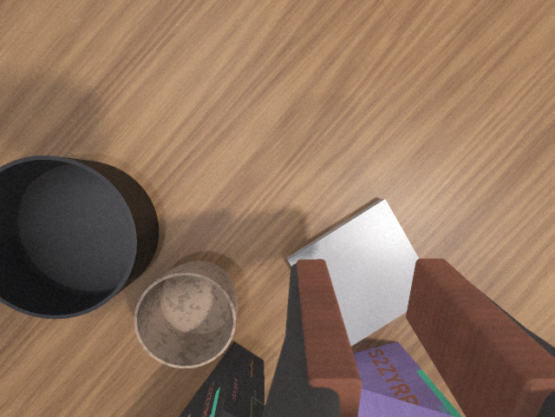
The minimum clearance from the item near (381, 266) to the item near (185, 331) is 0.029 metres.
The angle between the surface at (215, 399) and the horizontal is 90°.
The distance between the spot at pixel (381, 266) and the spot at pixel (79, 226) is 0.147 metres.
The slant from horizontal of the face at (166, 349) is 88°.
